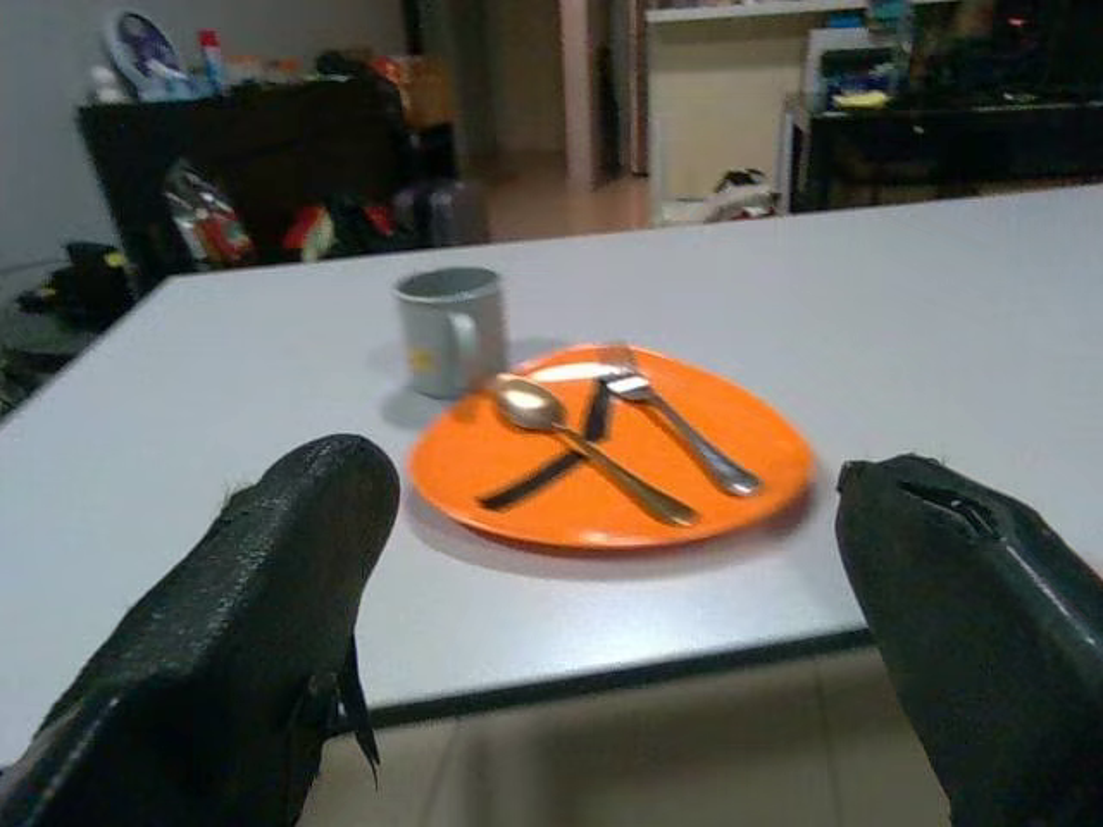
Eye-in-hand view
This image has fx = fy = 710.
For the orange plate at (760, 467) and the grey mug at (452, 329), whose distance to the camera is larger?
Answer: the grey mug
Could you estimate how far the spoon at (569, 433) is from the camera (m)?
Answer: about 0.421 m
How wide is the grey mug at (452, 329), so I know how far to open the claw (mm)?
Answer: about 68 mm
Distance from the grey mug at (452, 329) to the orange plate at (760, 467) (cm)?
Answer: about 20.7 cm
